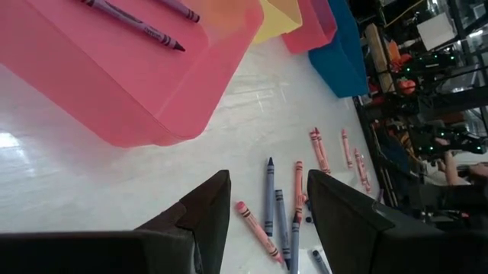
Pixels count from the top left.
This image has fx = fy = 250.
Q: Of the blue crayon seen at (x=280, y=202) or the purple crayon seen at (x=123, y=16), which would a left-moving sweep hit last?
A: The purple crayon.
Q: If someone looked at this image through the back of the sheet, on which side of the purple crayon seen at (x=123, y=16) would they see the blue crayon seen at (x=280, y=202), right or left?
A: Left.
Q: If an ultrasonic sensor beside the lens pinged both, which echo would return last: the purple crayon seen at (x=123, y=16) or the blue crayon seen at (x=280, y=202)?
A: The blue crayon.
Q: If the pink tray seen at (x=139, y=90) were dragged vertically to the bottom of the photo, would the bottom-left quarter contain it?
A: Yes.
